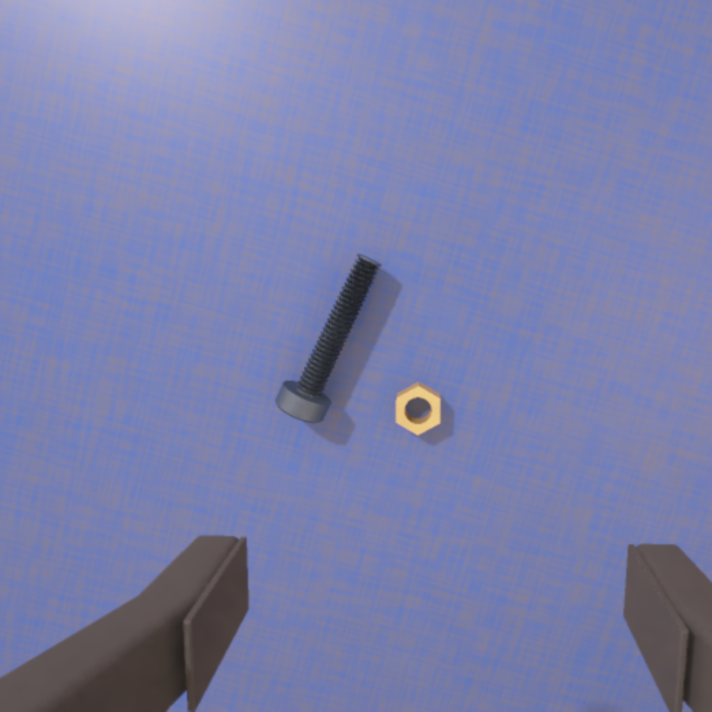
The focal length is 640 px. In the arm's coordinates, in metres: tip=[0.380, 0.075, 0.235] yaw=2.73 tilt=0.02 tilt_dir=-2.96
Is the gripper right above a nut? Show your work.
Nut: pixel (413, 422)
Where the gripper would land: (432, 400)
Error right in the image: about -0.009 m
Error up in the image: about -0.010 m
Image right, in the arm's axes = (cos(yaw), sin(yaw)) = (cos(2.73), sin(2.73)) = (-0.916, 0.400)
Image up, in the arm's axes = (-sin(yaw), cos(yaw)) = (-0.400, -0.916)
Move = error right * image right + error up * image up = -0.009 * (-0.916, 0.400) + (-0.010) * (-0.400, -0.916) = (0.012, 0.006) m
Target = tip + move = (0.380, 0.075) + (0.012, 0.006) = (0.392, 0.081) m
Length of the move = sqrt(0.012^2 + 0.006^2) = 0.013 m
Lined up (within 0.02 m)? 0.013 < 0.02, so yes
